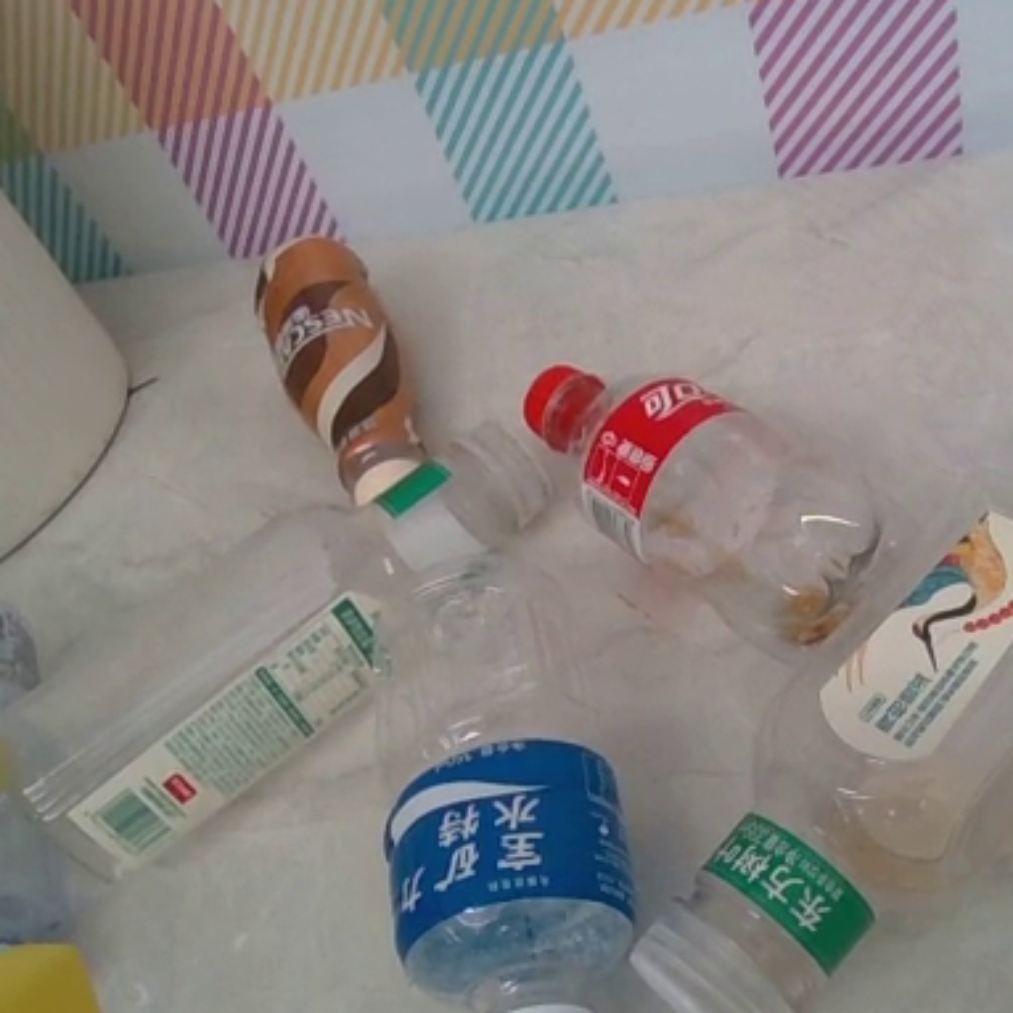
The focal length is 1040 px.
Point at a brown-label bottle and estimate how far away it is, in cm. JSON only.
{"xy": [321, 310], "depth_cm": 44.6}
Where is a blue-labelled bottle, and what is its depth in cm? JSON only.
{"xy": [509, 847], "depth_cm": 25.6}
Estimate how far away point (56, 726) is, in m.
0.324
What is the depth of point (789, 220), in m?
0.481
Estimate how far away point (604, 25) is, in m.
0.481
